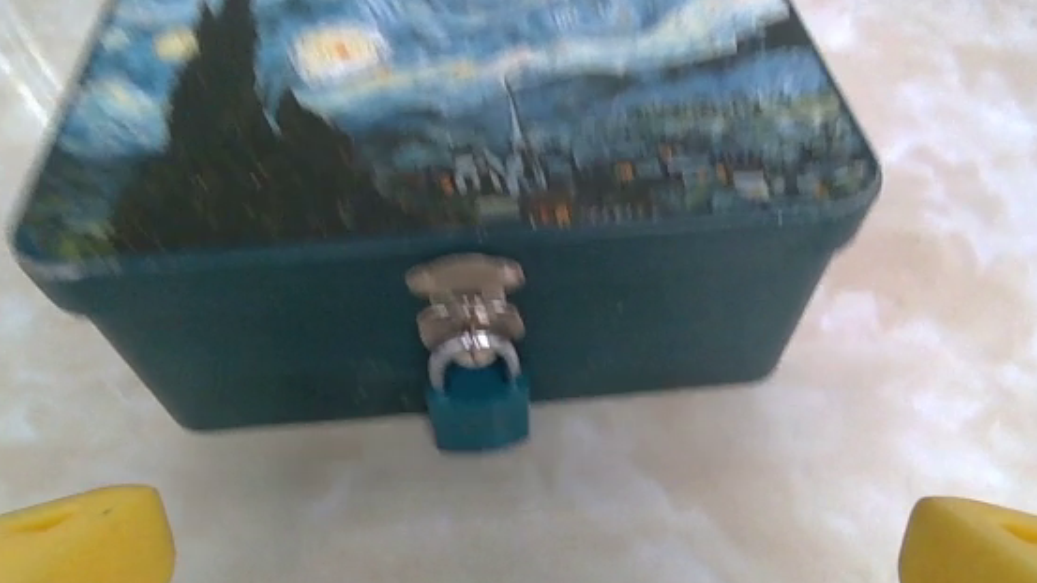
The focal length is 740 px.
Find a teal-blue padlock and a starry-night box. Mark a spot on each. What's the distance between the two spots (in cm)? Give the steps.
Teal-blue padlock: pixel (480, 409), depth ≈ 17.5 cm
Starry-night box: pixel (450, 87), depth ≈ 16.6 cm
Offset across the image ≈ 7.4 cm
Depth offset = 17.5 - 16.6 = 0.9 cm
Straight-line distance = √(offset across the image² + depth offset²) = √(7.4² + 0.9²) = 7.5 cm
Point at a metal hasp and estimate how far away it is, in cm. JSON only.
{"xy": [464, 297], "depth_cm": 15.3}
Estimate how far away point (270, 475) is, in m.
0.19
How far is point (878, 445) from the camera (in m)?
0.19
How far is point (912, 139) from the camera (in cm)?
26.3
